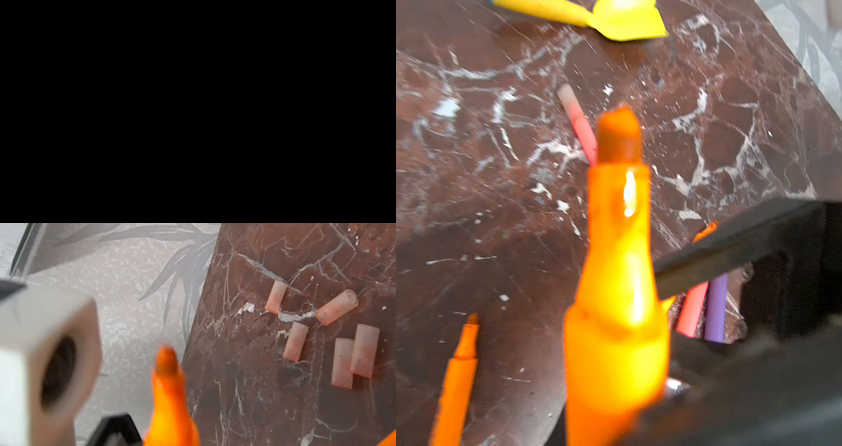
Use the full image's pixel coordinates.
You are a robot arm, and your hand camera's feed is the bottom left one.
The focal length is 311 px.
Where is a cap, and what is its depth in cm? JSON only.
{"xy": [337, 308], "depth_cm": 27.2}
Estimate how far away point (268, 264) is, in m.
0.43
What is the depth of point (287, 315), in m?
0.35
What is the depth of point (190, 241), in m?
0.72
